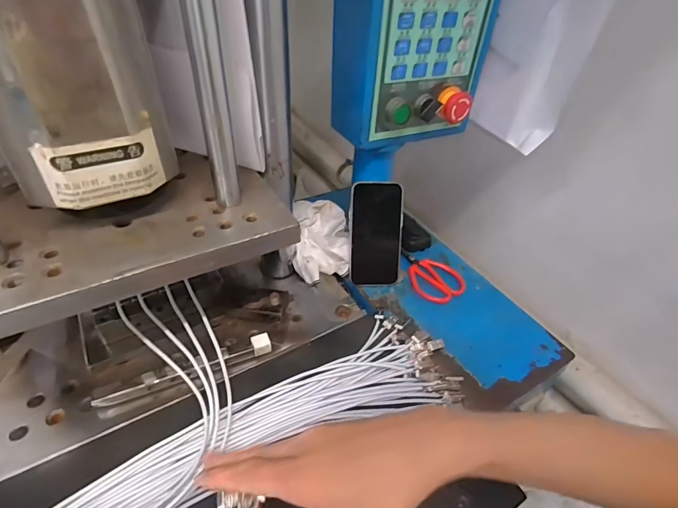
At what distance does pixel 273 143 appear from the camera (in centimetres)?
44.2

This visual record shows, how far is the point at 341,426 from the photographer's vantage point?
25.8cm

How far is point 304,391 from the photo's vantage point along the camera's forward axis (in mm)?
419

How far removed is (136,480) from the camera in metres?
0.35

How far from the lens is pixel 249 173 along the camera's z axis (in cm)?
42.7

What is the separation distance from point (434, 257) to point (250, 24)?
40.9 centimetres

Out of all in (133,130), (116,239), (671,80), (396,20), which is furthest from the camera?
(671,80)

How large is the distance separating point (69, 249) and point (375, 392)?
32.1cm

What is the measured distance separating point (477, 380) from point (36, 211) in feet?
1.58

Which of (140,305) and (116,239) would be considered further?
(140,305)

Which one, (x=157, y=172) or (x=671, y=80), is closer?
(x=157, y=172)

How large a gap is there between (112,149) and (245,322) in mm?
268

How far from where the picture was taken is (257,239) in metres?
0.35

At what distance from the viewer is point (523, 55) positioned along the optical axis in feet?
1.47

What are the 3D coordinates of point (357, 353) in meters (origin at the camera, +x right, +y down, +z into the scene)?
(0.022, 0.120, 0.460)

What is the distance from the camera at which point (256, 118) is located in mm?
390

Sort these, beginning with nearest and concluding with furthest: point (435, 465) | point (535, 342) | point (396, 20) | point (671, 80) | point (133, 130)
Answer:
point (435, 465) < point (133, 130) < point (396, 20) < point (535, 342) < point (671, 80)

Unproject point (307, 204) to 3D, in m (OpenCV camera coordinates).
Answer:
(-0.050, -0.081, 0.625)

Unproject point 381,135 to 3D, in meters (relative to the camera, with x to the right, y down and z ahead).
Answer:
(0.052, -0.145, 0.469)

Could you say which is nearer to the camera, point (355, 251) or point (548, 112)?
point (548, 112)

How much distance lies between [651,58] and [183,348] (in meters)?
0.80

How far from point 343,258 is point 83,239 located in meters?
0.32

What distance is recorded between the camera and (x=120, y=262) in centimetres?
31.2
